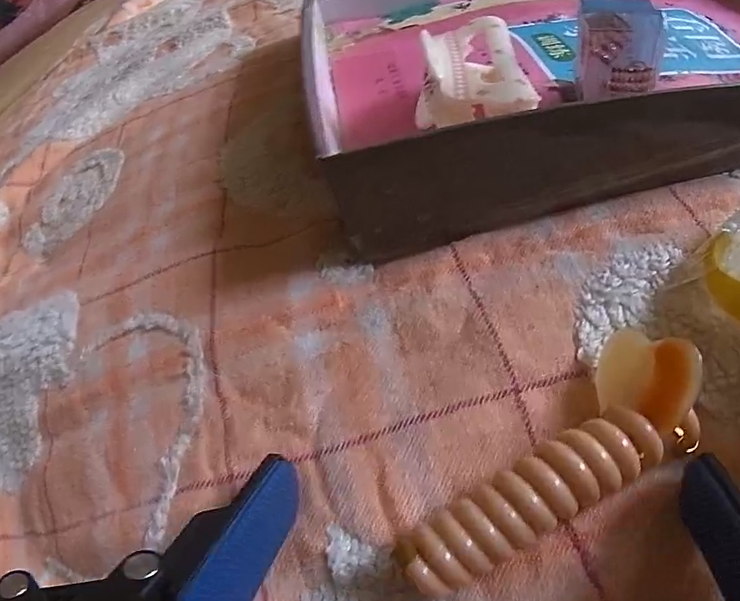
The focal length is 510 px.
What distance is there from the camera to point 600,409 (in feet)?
0.368

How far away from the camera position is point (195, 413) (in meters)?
0.138

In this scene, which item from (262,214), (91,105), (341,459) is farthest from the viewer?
(91,105)

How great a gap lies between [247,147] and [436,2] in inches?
6.62

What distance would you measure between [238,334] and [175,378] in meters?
0.024

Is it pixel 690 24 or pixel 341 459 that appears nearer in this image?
pixel 341 459

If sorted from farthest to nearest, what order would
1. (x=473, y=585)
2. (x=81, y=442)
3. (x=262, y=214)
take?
1. (x=262, y=214)
2. (x=81, y=442)
3. (x=473, y=585)

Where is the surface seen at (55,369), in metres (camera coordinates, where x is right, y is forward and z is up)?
(-0.117, 0.160, -0.022)

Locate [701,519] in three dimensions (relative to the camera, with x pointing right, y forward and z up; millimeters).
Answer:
(65, 80, -45)

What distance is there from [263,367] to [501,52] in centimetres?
13.6

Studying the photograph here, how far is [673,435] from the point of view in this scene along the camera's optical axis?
9.9cm

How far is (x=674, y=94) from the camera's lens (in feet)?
0.391

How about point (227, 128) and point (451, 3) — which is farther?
point (451, 3)

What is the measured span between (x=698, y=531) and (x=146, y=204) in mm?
237

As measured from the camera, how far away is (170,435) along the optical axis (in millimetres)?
136

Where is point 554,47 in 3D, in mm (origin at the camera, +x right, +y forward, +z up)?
(82, 214, 123)

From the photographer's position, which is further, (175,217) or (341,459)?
(175,217)

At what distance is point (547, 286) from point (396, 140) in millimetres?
57

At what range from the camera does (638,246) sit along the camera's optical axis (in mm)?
137

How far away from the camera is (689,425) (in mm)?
99

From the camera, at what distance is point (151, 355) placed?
0.499 feet

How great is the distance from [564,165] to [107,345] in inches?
6.18

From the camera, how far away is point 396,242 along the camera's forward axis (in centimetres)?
15.2
